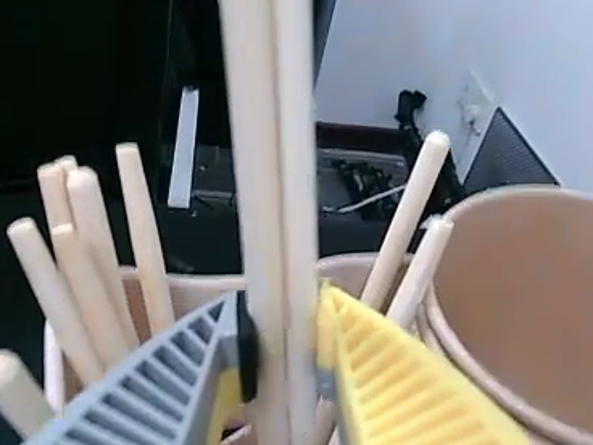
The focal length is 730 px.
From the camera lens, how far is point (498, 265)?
19.9 cm

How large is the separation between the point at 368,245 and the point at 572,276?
0.240m

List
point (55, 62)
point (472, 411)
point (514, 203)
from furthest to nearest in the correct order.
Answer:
point (55, 62) > point (514, 203) > point (472, 411)

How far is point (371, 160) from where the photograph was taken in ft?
6.398

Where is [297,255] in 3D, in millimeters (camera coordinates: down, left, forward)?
(5, 0, 118)

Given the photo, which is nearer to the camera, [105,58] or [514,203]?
[514,203]

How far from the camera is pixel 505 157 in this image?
60.09 inches

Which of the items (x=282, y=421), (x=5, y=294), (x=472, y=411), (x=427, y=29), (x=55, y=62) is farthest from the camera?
(x=427, y=29)

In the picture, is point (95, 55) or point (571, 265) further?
point (95, 55)

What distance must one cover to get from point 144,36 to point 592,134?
1025 millimetres

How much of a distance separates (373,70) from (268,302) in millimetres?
1863

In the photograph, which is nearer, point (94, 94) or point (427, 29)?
point (94, 94)

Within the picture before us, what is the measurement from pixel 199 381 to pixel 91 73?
38.0 centimetres

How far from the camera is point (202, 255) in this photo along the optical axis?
0.402 m

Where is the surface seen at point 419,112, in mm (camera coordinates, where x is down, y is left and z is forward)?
(-292, -326, 1922)

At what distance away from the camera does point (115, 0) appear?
1.372 ft

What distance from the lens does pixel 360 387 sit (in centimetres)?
10.6

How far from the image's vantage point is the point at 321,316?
0.409ft

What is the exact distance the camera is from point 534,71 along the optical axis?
142.8cm

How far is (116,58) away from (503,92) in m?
1.229

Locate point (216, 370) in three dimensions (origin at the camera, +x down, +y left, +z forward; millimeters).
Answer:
(22, 12, 111)

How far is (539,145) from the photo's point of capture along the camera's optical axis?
1410 mm

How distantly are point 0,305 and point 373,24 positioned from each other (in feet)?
5.388
